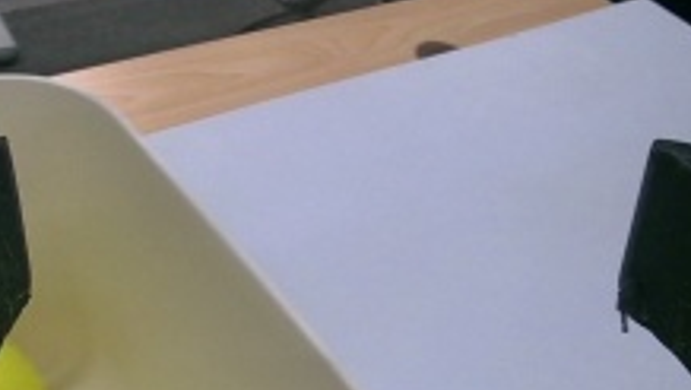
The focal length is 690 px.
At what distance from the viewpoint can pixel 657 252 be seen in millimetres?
93

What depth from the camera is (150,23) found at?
169.3 cm

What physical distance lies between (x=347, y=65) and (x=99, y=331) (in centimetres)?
33.9

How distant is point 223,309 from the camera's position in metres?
0.178

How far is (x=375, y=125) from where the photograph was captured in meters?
0.463

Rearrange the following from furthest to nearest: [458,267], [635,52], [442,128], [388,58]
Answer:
[635,52], [388,58], [442,128], [458,267]

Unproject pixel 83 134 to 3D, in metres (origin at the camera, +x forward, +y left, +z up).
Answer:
(0.196, 0.077, 0.018)

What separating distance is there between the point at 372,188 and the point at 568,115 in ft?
0.636

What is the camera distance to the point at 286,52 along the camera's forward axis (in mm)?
541

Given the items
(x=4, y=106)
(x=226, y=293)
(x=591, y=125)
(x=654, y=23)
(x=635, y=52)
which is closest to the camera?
(x=226, y=293)

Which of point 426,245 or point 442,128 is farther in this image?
point 442,128

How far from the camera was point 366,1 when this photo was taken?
6.511 ft

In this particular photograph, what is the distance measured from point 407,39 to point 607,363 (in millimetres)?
329

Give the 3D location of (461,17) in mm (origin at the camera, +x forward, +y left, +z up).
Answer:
(647, -103, 161)

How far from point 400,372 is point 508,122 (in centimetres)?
24.0

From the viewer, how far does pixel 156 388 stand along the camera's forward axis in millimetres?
237

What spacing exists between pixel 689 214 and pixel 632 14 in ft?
2.156

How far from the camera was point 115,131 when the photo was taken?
0.187 meters

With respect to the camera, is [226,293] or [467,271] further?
[467,271]

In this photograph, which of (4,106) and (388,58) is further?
(388,58)

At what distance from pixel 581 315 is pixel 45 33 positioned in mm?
1509

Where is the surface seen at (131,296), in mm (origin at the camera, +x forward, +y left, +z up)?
(224, 72, -34)

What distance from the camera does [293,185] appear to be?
40.1 cm
